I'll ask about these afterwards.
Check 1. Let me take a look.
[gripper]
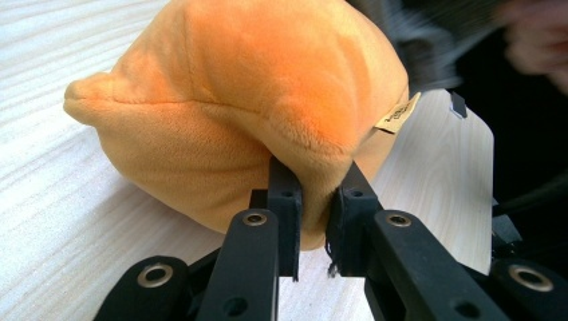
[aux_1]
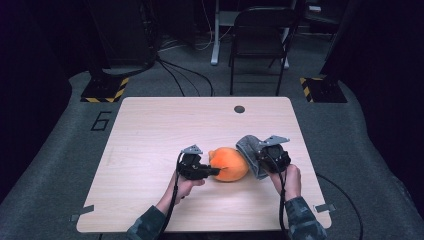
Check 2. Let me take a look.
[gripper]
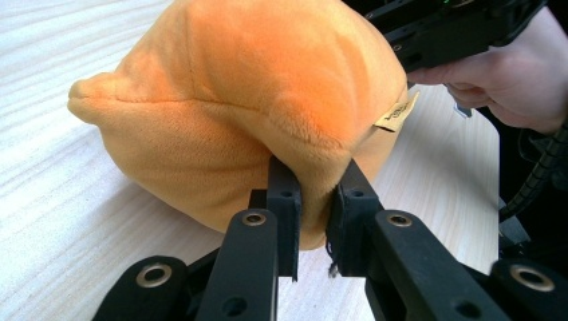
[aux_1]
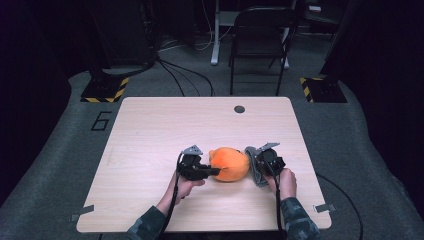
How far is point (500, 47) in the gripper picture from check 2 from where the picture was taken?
16.8 cm

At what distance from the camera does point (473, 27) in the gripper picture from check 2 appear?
16.3 cm

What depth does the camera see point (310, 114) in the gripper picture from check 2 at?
7.7 cm

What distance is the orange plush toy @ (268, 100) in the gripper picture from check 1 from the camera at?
8.2 cm

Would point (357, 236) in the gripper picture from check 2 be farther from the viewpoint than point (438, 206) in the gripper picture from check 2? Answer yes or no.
no

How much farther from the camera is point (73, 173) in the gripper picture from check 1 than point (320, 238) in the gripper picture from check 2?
4.7 cm

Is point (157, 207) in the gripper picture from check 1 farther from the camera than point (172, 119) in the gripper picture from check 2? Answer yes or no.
yes

